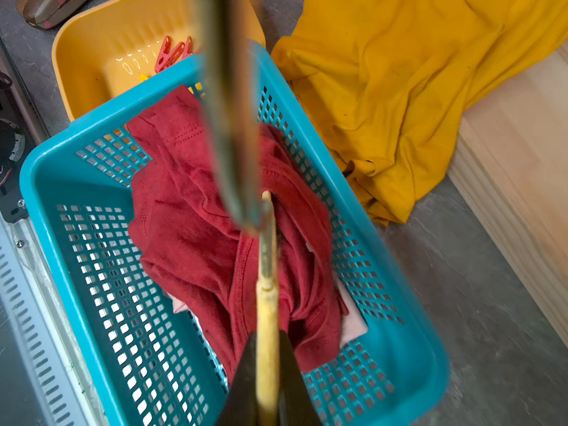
The point at x=73, y=163 appears at a camera distance of 227mm.
Weighing the point at x=288, y=396 against the point at x=35, y=270 for camera distance, the nearer is the point at x=288, y=396.
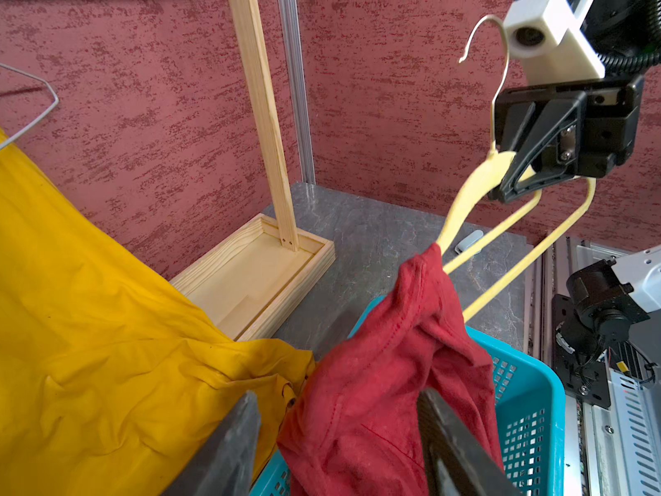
The point at x=591, y=125 appears at a camera distance of 215mm.
Weighing the point at x=22, y=175 against the point at x=390, y=40 for camera distance, the nearer is the point at x=22, y=175.
